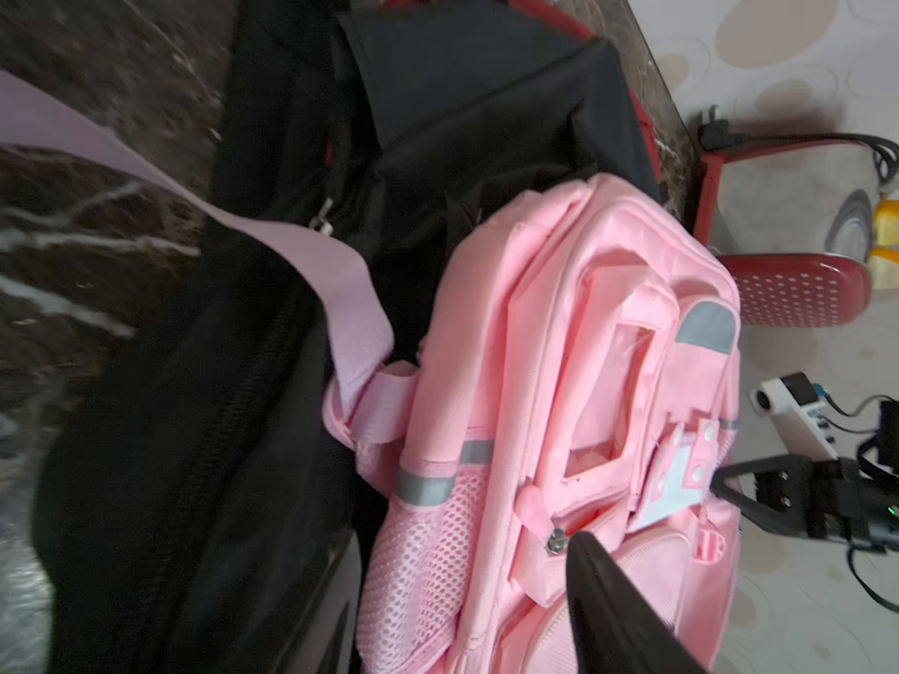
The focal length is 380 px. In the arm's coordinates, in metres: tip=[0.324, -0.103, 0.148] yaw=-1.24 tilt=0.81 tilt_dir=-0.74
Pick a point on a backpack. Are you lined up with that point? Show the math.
Backpack: pixel (559, 422)
Spot straight below the gripper: (329, 450)
Offset right in the image ≈ 0.087 m
Offset up in the image ≈ 0.003 m
Image right, in the arm's axes = (cos(yaw), sin(yaw)) = (cos(-1.24), sin(-1.24)) = (0.325, -0.946)
Image up, in the arm's axes = (-sin(yaw), cos(yaw)) = (0.946, 0.325)
Move = offset right · image right + offset up · image up = 0.087 · (0.325, -0.946) + 0.003 · (0.946, 0.325) = (0.031, -0.081) m
New position = tip + move = (0.324, -0.103) + (0.031, -0.081) = (0.355, -0.184) m
Length of the move = √(0.031² + (-0.081)²) = 0.087 m
Lined up (within 0.02 m)? 0.087 ≥ 0.02, so no
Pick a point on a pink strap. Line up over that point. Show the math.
Pink strap: pixel (31, 122)
Spot straight below the gripper: (329, 450)
Offset right in the image ≈ -0.077 m
Offset up in the image ≈ 0.115 m
Image right, in the arm's axes = (cos(yaw), sin(yaw)) = (cos(-1.24), sin(-1.24)) = (0.325, -0.946)
Image up, in the arm's axes = (-sin(yaw), cos(yaw)) = (0.946, 0.325)
Move = offset right · image right + offset up · image up = -0.077 · (0.325, -0.946) + 0.115 · (0.946, 0.325) = (0.084, 0.110) m
New position = tip + move = (0.324, -0.103) + (0.084, 0.110) = (0.408, 0.007) m
Length of the move = √(0.084² + 0.110²) = 0.138 m
Lined up to begin with (within 0.02 m)? 0.138 ≥ 0.02, so no
